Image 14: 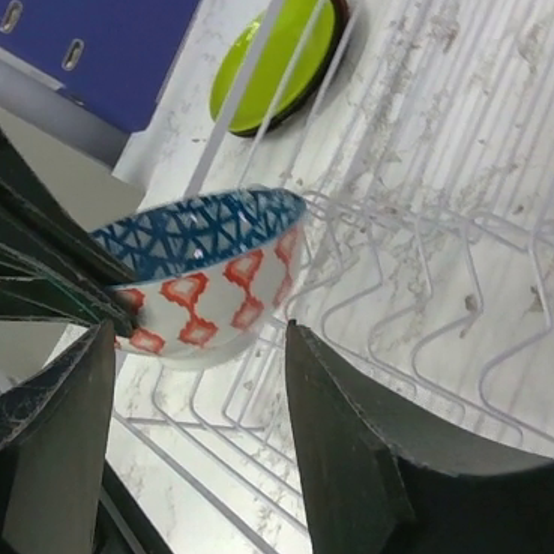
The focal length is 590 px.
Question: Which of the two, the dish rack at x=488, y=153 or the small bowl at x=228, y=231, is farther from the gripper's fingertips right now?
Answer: dish rack

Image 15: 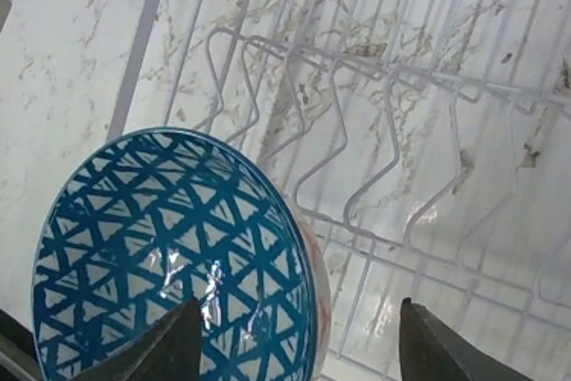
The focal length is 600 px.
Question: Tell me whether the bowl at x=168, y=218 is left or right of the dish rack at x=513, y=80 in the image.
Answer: left

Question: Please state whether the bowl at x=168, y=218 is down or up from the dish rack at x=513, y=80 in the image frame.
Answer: down

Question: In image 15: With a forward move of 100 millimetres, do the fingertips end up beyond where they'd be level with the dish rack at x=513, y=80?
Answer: No.

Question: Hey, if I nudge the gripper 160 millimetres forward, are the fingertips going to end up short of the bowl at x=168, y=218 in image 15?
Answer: No.

